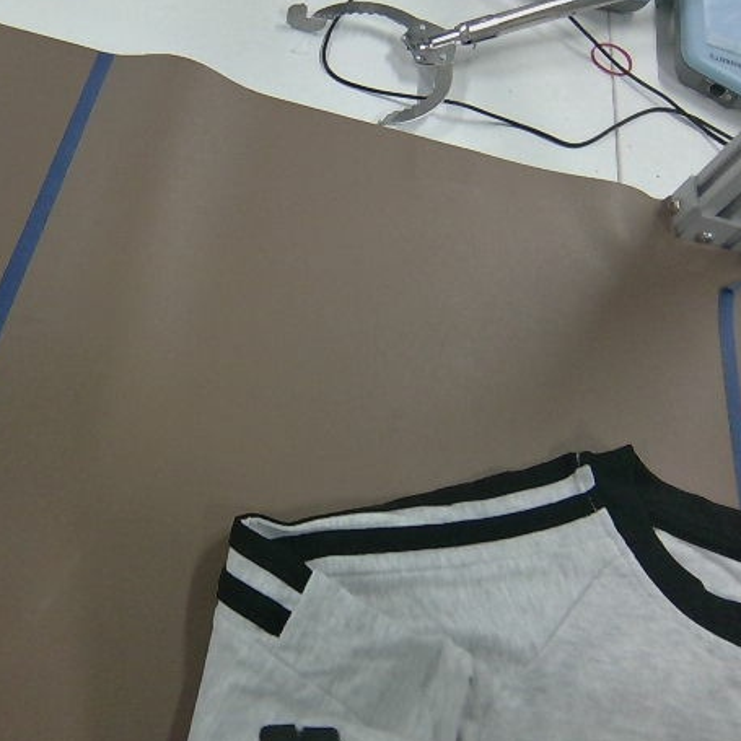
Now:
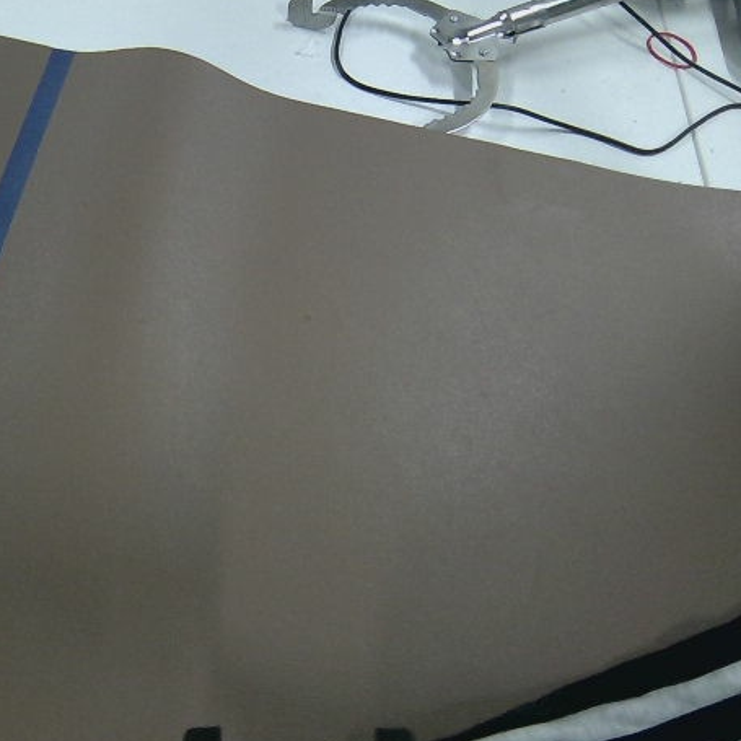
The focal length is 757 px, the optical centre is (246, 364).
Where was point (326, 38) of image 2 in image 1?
[317, 39]
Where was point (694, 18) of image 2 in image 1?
[638, 31]
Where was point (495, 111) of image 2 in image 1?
[449, 106]
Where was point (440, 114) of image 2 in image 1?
[402, 106]
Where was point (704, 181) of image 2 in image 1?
[616, 172]
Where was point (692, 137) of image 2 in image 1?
[615, 134]
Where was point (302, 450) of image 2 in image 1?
[248, 333]
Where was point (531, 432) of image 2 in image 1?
[407, 333]
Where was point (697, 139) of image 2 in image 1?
[619, 136]
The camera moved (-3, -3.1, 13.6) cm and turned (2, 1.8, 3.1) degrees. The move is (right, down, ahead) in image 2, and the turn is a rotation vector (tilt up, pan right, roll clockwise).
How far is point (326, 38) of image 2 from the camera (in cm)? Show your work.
Match in image 1: (317, 39)
Lens distortion: small
With the camera's turn undone = (317, 39) rotated by (-2, -1.8, -3.1) degrees = (276, 68)
Parallax in x = 276 - 326 = -50 px
Pixels from centre = 276 - 246 = 30 px
Depth = (focal length * move right - pixels from centre * move ahead) / parallax = (757 * (-3) - 30 * 13.6) / (-50) = (-2271 - 408) / (-50) = -2679 / (-50) = 53.6 cm
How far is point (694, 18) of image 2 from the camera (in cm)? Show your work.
Match in image 1: (638, 31)
Lens distortion: small
With the camera's turn undone = (638, 31) rotated by (-2, -1.8, -3.1) degrees = (586, 47)
Parallax in x = 586 - 694 = -108 px
Pixels from centre = 586 - 246 = 340 px
Depth = (focal length * move right - pixels from centre * move ahead) / parallax = (757 * (-3) - 340 * 13.6) / (-108) = (-2271 - 4624) / (-108) = -6895 / (-108) = 63.8 cm
